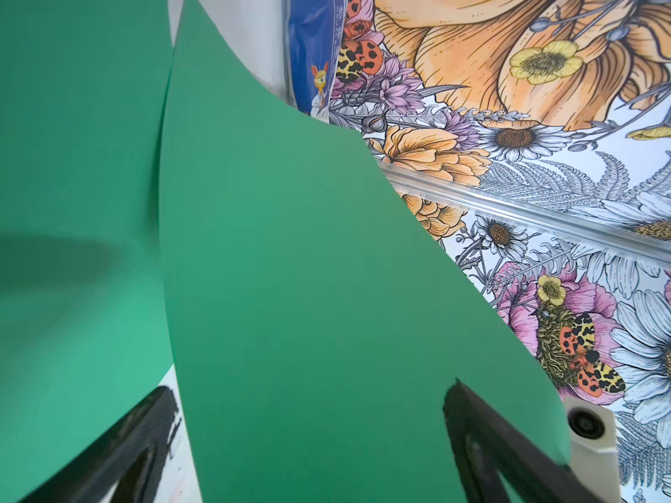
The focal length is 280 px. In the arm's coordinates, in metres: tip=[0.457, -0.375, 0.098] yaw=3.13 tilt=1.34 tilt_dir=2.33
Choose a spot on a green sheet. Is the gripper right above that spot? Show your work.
Green sheet: pixel (44, 79)
Spot straight below the gripper: (84, 311)
Error right in the picture ≈ 0.052 m, after correcting for the viewing angle (in raw pixels, the point is left of the landing spot)
Error up in the picture ≈ 0.051 m
Picture right, in the arm's axes = (cos(yaw), sin(yaw)) = (cos(3.13), sin(3.13)) = (-1.000, 0.012)
Picture up, in the arm's axes = (-sin(yaw), cos(yaw)) = (-0.012, -1.000)
Move = error right * picture right + error up * picture up = 0.052 * (-1.000, 0.012) + 0.051 * (-0.012, -1.000) = (-0.053, -0.050) m
Target = tip + move = (0.457, -0.375) + (-0.053, -0.050) = (0.404, -0.425) m
Length of the move = sqrt((-0.053)^2 + (-0.050)^2) = 0.073 m
Lined up (within 0.02 m)? 0.073 >= 0.02, so no
